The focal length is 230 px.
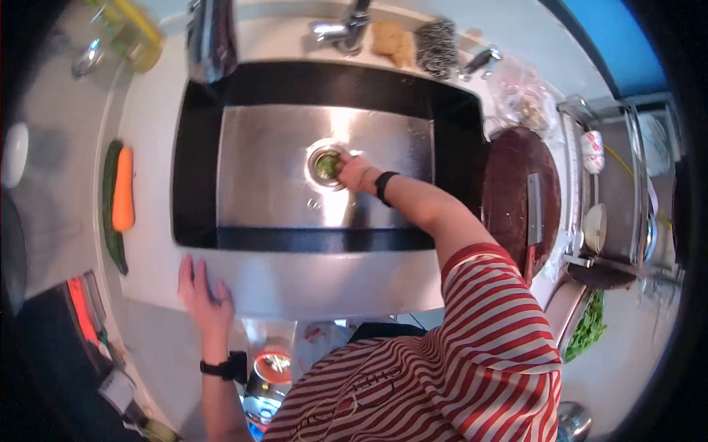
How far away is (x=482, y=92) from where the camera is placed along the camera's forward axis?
0.40 m

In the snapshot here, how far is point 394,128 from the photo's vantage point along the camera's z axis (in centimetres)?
60.2

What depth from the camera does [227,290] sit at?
33.3cm

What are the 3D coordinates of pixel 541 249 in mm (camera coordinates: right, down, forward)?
(510, 96, 419)

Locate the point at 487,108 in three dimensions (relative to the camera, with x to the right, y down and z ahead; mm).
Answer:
(328, -239, 407)

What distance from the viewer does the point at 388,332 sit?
400 mm

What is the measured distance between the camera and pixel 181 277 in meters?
0.30

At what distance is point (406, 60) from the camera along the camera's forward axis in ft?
1.18

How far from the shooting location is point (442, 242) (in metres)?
0.27

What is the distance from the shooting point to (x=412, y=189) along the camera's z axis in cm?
34.5

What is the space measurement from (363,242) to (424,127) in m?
0.44

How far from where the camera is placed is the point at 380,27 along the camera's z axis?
0.33 meters

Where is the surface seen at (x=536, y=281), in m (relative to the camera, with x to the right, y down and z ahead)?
(0.638, 0.233, 0.529)

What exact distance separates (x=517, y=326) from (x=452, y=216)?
164mm
